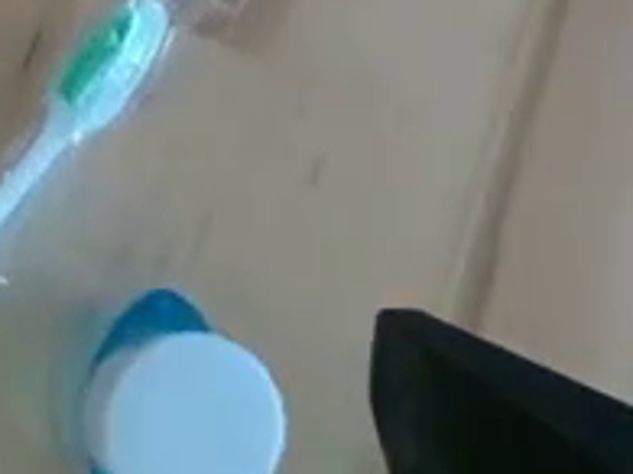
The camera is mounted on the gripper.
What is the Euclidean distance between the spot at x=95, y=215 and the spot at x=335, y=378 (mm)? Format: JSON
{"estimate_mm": 59}
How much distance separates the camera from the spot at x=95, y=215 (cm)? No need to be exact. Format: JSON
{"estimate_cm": 21}
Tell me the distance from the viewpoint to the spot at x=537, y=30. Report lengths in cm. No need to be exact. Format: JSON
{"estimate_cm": 24}
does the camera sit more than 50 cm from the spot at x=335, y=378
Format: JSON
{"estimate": false}
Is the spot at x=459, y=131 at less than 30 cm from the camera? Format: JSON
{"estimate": true}
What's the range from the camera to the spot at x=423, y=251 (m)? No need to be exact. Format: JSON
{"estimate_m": 0.23}
